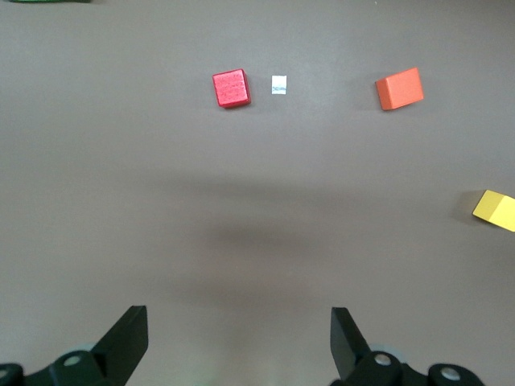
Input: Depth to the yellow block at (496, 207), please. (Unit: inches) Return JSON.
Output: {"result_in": 20.3}
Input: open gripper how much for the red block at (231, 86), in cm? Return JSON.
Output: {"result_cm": 5.3}
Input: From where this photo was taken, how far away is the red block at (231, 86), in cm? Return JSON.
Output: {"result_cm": 48.8}
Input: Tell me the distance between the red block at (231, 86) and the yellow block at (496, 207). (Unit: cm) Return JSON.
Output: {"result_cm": 48.0}
